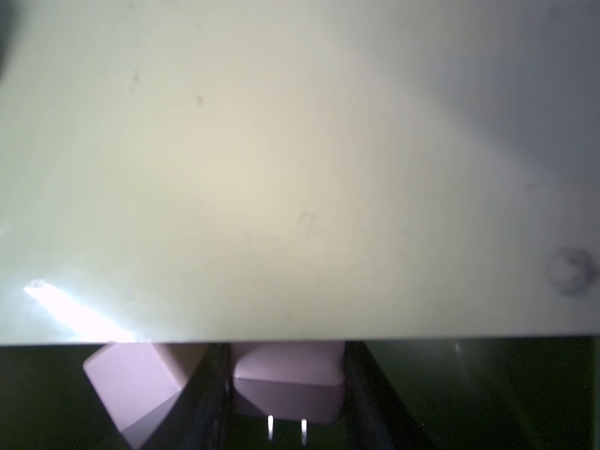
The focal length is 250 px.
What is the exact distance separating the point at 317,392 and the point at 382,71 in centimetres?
9.1

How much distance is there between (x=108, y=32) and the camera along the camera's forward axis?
0.057 m

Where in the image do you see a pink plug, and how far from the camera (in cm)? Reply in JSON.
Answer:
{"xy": [287, 385], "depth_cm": 8.7}

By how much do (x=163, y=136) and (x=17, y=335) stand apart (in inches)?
2.22

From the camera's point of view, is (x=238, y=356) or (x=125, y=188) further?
(x=238, y=356)

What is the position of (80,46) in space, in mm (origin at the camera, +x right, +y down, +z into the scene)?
(-55, -41, 56)

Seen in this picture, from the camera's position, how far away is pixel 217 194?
0.059 meters

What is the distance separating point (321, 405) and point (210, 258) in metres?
0.063

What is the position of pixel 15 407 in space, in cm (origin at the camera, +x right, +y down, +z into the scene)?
(-11.0, 6.6, 8.8)

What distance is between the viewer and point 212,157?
59 mm

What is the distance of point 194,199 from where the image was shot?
5.9 centimetres

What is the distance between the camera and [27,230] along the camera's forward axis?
0.184 ft

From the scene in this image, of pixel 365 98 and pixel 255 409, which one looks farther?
pixel 255 409

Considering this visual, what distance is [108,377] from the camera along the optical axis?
9.8cm

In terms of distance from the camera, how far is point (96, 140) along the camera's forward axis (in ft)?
0.187

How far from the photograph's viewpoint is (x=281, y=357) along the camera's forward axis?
0.294 ft

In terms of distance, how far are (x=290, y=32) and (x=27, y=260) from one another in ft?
0.272
